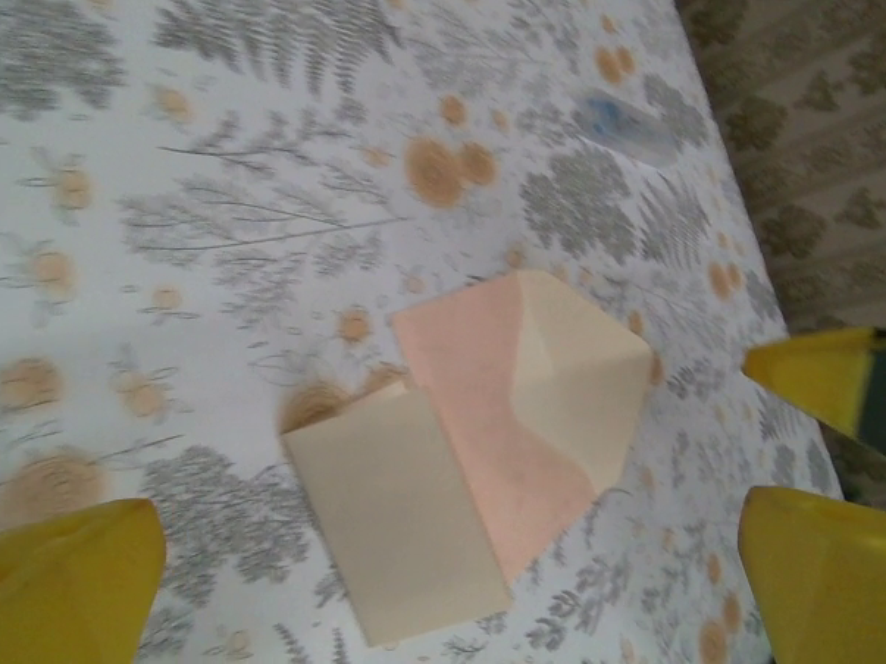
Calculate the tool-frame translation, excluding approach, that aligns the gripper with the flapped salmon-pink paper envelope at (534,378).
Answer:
0.060 m right and 0.127 m down.
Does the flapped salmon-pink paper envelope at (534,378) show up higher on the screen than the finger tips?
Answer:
Yes.
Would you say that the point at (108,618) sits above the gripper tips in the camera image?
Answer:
No.
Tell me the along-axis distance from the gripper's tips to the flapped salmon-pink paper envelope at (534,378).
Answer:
0.243 m.
